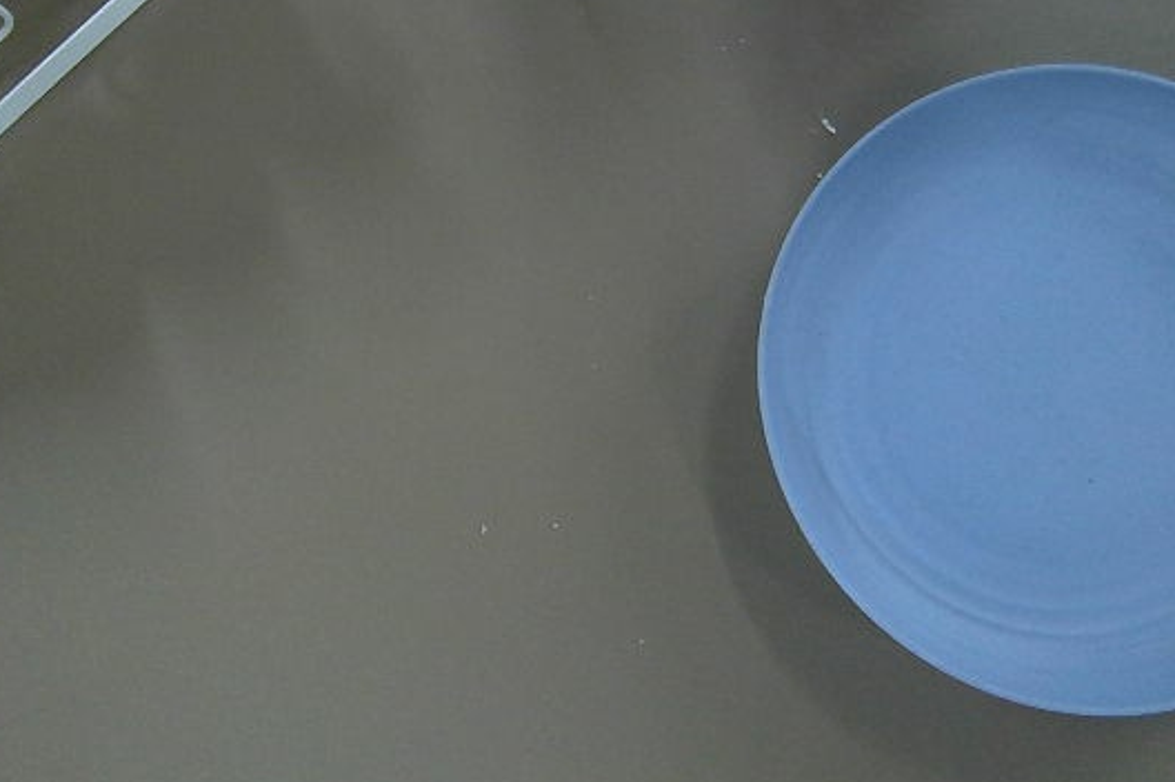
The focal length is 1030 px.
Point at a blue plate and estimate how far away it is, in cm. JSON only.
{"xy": [1005, 334], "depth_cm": 38.6}
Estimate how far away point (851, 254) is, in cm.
38.8
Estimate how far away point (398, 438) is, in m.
0.393
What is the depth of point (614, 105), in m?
0.409
